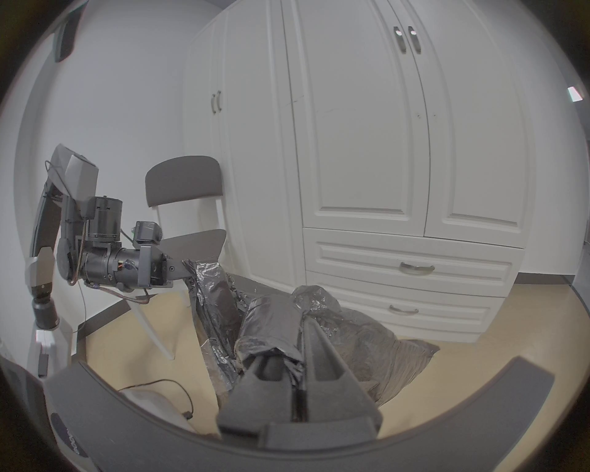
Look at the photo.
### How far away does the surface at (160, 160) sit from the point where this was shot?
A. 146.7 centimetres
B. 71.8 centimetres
B

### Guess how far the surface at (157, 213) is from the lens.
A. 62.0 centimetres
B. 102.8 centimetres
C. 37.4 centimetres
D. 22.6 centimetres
A

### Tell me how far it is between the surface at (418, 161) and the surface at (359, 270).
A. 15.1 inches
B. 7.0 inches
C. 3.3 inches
A

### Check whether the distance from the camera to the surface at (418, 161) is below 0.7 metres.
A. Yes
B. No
A

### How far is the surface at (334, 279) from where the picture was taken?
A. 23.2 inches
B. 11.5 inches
A

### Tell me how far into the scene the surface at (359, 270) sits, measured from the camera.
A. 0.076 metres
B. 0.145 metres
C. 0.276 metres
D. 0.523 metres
D

